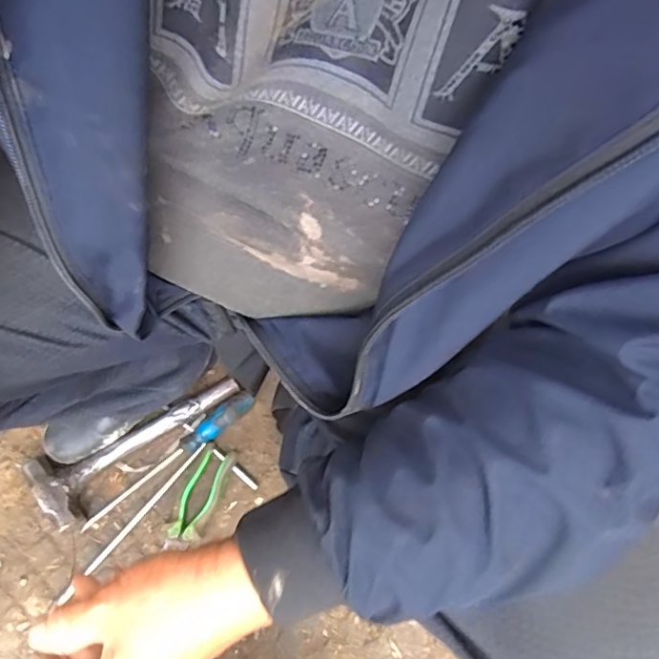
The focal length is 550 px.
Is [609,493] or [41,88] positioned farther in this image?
[609,493]

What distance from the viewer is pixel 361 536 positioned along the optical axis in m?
0.25

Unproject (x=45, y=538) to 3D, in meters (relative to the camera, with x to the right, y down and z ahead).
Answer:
(-0.376, 0.275, 0.654)

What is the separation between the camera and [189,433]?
719mm

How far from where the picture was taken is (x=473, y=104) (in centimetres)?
22.8

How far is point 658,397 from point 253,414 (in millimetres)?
557

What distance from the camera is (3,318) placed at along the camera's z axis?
37.8 centimetres

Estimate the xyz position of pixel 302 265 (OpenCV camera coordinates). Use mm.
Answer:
(-17, -32, 313)

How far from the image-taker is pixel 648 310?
0.25 meters

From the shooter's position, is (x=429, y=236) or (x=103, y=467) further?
(x=103, y=467)

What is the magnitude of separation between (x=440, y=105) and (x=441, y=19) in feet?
0.09

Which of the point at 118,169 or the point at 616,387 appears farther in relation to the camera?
the point at 616,387

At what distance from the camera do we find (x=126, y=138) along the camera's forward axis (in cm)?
22.5

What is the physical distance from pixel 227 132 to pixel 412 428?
0.556 feet

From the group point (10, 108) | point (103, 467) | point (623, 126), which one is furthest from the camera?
point (103, 467)

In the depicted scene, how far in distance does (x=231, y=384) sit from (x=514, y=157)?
1.882 feet

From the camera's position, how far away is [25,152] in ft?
0.72

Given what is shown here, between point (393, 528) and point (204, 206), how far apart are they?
18.4 cm

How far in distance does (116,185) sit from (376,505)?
0.599 ft

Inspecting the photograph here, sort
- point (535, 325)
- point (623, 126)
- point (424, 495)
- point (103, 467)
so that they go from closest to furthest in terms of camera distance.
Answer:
point (623, 126) < point (424, 495) < point (535, 325) < point (103, 467)

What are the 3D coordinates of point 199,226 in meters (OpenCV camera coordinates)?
(-0.074, -0.054, 0.313)

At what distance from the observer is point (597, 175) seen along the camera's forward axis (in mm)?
183

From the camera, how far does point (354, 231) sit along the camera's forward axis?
0.893ft
